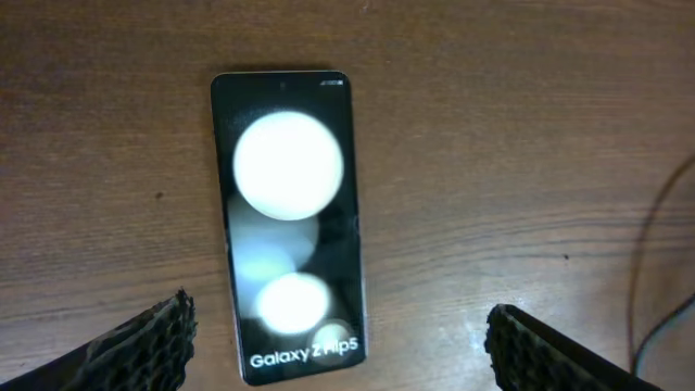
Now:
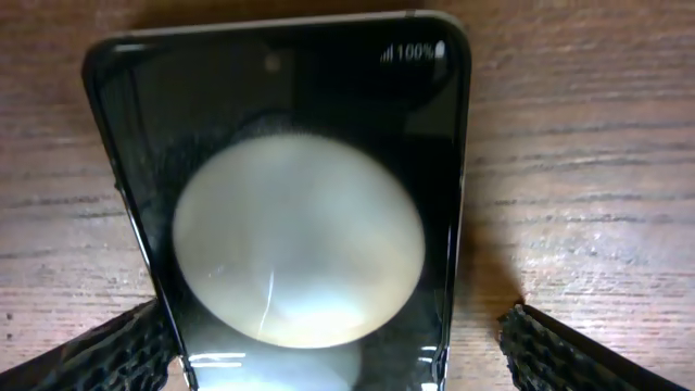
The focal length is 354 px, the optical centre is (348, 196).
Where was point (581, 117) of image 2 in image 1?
[467, 222]
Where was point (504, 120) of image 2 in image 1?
[443, 225]
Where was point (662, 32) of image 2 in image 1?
[483, 194]
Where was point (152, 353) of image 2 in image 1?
on the gripper
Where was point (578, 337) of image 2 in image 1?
on the gripper
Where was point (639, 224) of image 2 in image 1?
[496, 259]
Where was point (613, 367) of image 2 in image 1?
on the gripper
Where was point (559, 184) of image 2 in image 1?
[466, 247]
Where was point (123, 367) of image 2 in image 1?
on the gripper
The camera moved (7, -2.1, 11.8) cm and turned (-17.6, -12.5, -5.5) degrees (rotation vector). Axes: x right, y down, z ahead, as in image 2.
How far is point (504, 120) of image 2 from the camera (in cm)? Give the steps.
Match in image 1: (443, 225)
Lens distortion: small
Without the rotation = (443, 225) rotated by (17.6, 12.5, 5.5) degrees = (538, 126)
Disparity in x = 538 - 504 = 34 px
Pixels from centre = 538 - 348 = 190 px
Depth = (focal length * move right - pixels from centre * move ahead) / disparity = (354 * 7 - 190 * 11.8) / 34 = (2478 - 2242) / 34 = 236 / 34 = 6.9 cm
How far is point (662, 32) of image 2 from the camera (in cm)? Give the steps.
Match in image 1: (483, 194)
Lens distortion: small
Without the rotation = (483, 194) rotated by (17.6, 12.5, 5.5) degrees = (596, 94)
Disparity in x = 596 - 662 = -66 px
Pixels from centre = 596 - 348 = 248 px
Depth = (focal length * move right - pixels from centre * move ahead) / disparity = (354 * 7 - 248 * 11.8) / (-66) = (2478 - 2926.4) / (-66) = -448.4 / (-66) = 6.8 cm
